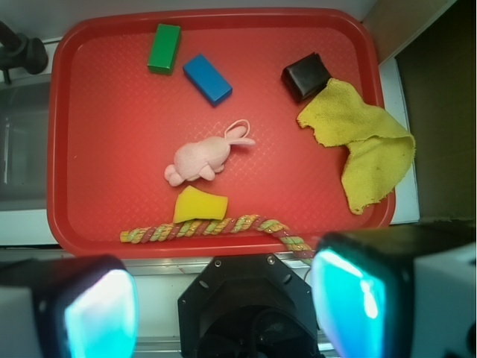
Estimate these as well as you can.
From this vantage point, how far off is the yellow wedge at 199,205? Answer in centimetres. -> 26.4 centimetres
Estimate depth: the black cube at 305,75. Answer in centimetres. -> 28.0 centimetres
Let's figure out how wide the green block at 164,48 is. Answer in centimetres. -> 3.0 centimetres
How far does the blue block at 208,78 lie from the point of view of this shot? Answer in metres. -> 0.287 metres
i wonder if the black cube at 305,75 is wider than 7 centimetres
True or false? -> false
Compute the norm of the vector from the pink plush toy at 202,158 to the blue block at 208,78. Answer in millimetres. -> 100 millimetres
